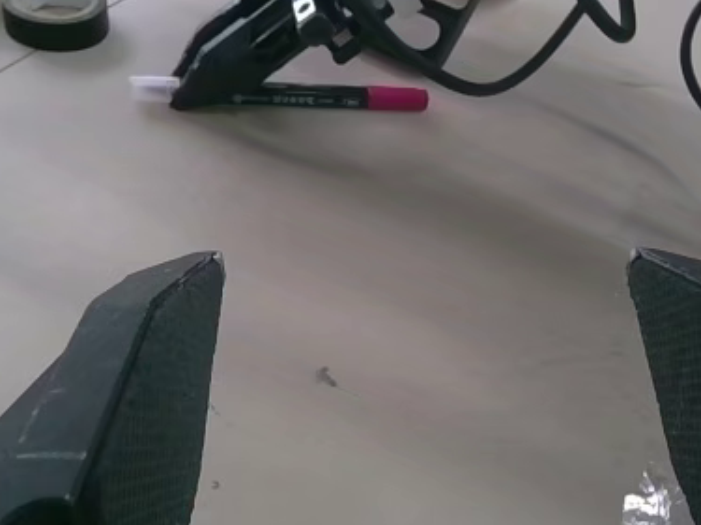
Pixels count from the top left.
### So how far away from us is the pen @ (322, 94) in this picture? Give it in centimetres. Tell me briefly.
The z-distance from the camera to the pen @ (322, 94) is 34.9 cm.

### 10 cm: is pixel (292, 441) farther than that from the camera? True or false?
true

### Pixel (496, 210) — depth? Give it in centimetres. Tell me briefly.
The camera is separated from pixel (496, 210) by 32.2 cm.

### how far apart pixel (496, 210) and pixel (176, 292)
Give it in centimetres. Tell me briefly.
Pixel (496, 210) and pixel (176, 292) are 25.3 cm apart.

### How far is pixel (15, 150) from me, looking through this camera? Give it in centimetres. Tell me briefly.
Pixel (15, 150) lies at roughly 30.2 cm from the camera.

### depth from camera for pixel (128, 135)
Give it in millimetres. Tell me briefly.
In camera coordinates, pixel (128, 135) has a depth of 320 mm.

